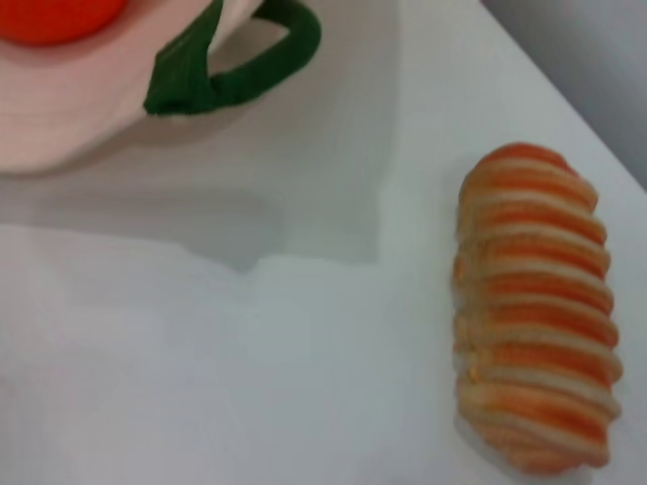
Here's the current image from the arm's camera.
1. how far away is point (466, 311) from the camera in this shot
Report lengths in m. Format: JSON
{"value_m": 0.250}
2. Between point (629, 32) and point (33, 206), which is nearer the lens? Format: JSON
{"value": "point (33, 206)"}
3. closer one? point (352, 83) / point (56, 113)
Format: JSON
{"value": "point (56, 113)"}
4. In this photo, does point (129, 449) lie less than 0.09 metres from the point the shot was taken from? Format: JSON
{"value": false}
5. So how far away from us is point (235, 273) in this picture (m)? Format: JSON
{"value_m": 0.257}
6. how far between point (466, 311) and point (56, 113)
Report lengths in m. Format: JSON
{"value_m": 0.195}
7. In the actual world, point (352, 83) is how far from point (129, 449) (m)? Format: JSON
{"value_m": 0.208}
